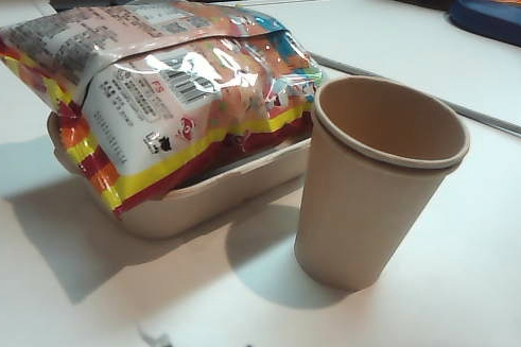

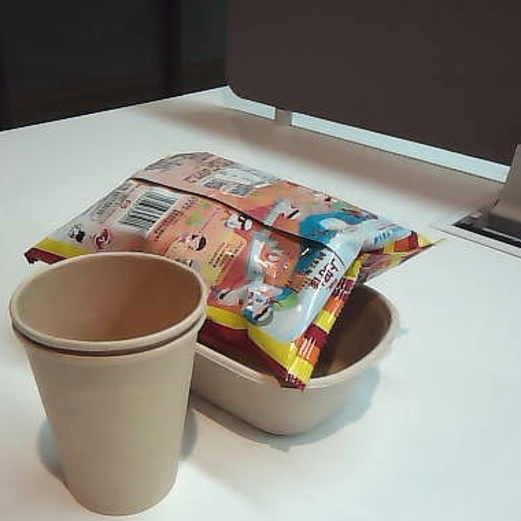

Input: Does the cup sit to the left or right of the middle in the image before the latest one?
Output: right
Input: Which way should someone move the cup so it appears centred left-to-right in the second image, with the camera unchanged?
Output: right
